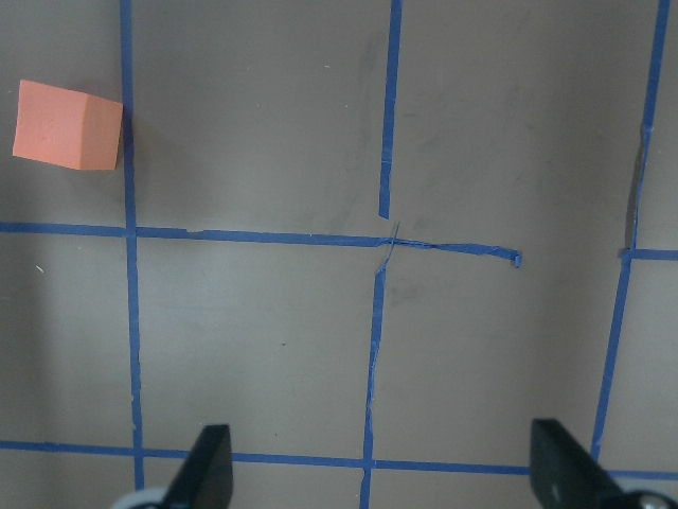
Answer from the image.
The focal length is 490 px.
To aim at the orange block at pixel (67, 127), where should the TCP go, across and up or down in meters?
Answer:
Left 0.238 metres, up 0.137 metres
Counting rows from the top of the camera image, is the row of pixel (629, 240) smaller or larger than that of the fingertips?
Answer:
Smaller
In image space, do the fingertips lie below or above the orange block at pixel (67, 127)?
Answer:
Below
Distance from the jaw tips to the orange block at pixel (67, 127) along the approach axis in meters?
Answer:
0.254 metres
